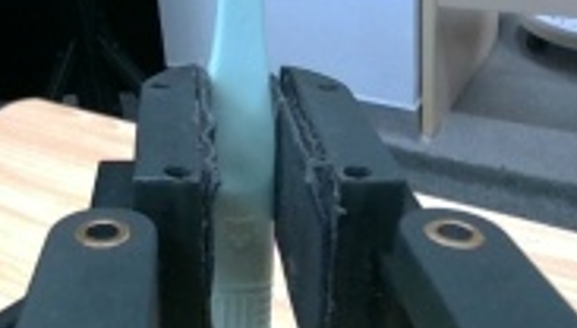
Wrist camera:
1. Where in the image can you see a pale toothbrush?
(241,36)
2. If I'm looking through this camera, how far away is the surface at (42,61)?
5.5 ft or so.
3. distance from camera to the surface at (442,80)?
Its depth is about 5.7 ft.
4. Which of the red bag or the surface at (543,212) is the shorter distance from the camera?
I can't answer that: there isn't a red bag in the photo.
